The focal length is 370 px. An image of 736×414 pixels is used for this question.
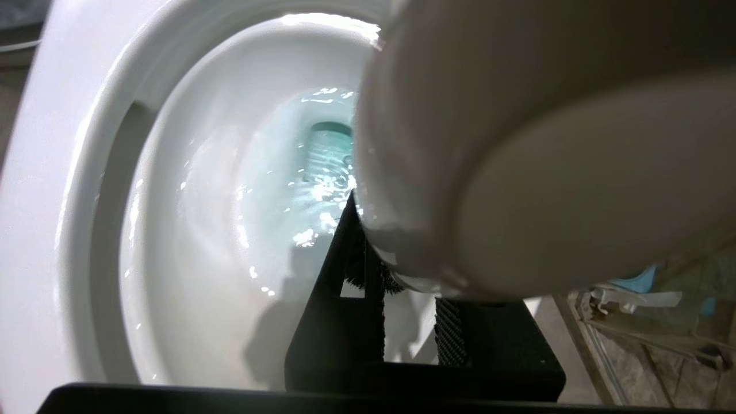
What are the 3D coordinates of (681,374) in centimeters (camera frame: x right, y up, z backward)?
(59.7, -32.1, -69.3)

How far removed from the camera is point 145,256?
11.73 inches

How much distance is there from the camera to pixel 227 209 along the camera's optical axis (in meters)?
0.37

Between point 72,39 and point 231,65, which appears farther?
point 231,65

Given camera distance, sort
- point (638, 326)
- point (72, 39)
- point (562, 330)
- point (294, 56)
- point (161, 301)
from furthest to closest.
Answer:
point (562, 330), point (638, 326), point (294, 56), point (161, 301), point (72, 39)

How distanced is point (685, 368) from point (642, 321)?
0.948 ft

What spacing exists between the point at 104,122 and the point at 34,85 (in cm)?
4.3

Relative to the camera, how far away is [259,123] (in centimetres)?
37.9

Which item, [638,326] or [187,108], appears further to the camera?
[638,326]

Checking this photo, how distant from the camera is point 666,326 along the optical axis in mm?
498

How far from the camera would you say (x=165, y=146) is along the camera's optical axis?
31.1 centimetres

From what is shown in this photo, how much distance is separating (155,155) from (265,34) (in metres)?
0.14

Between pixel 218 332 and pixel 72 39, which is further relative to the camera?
pixel 218 332

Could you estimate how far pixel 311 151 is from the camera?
0.44 meters

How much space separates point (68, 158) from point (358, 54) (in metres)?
0.24

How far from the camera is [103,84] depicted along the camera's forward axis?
0.773ft

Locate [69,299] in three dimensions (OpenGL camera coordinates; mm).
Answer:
(-187, -59, -230)

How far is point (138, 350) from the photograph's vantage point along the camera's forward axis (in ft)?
0.90

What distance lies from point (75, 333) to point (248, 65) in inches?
9.56

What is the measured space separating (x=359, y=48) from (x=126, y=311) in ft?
0.94

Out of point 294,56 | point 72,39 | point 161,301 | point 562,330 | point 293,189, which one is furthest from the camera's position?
point 562,330

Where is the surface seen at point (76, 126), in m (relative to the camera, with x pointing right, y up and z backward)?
(-0.184, 0.050, -0.232)

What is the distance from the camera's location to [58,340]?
22.0 centimetres
